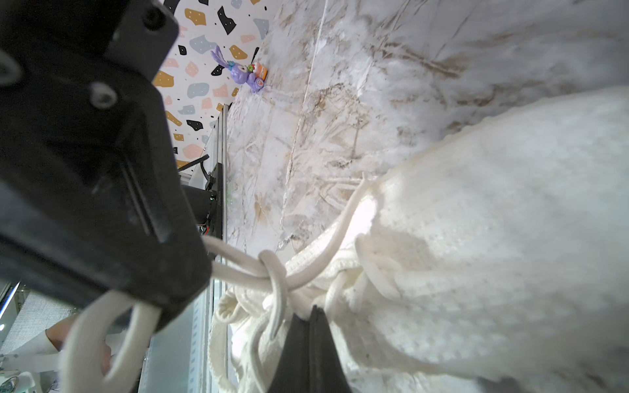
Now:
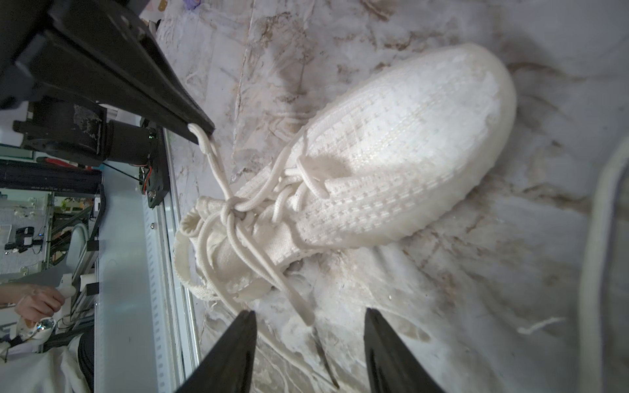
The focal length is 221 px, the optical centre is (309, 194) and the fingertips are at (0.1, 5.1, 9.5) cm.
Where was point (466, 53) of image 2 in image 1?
[620, 100]
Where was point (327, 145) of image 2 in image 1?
[393, 223]
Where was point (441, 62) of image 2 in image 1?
[570, 115]
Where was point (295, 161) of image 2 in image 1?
[352, 241]
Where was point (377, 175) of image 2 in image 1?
[481, 275]
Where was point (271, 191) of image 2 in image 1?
[319, 276]
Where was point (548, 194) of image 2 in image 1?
out of view
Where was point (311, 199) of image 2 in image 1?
[374, 297]
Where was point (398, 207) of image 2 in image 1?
[524, 332]
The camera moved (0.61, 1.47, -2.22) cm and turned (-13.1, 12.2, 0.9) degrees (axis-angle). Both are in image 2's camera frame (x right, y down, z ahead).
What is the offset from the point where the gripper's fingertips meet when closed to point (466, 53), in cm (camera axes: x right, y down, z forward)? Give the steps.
Match in image 1: (620, 100)
Lens distortion: small
With the camera's turn undone = (620, 100) rotated by (13.1, -12.2, -0.9) degrees = (534, 60)
Disparity in x = 534 − 466 = 68 px
Pixels from centre = 534 − 309 = 225 px
Depth = (focal length × move right − pixels from centre × move ahead) / disparity = (221 × 0.61 − 225 × (-2.22)) / 68 = (134.81 − (-499.5)) / 68 = 634.31 / 68 = 9.3 cm
Right of the camera ≈ 6.7 cm
Down from the camera ≈ -5.6 cm
Offset = (right, down, depth) − fingertips = (6.7, -5.6, 9.3) − (0.1, 5.1, 9.5) = (6.6, -10.7, -0.2) cm
Would the fingertips close on that exact spot? no
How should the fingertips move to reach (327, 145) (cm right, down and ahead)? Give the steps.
Match in image 1: (393, 223)
Lens distortion: small, but non-square pixels can throw off triangulation
Estimated depth ≈ 12.7 cm
Right of the camera = (x − centre x) × depth / focal length = (327 − 309) × 12.7 / 221 = 1.0 cm
Down from the camera = (y − centre y) × depth / focal length = (145 − 194) × 12.7 / 221 = -2.8 cm
Offset = (right, down, depth) − fingertips = (1.0, -2.8, 12.7) − (0.1, 5.1, 9.5) = (0.9, -7.9, 3.2) cm
Would the fingertips close on that exact spot? no
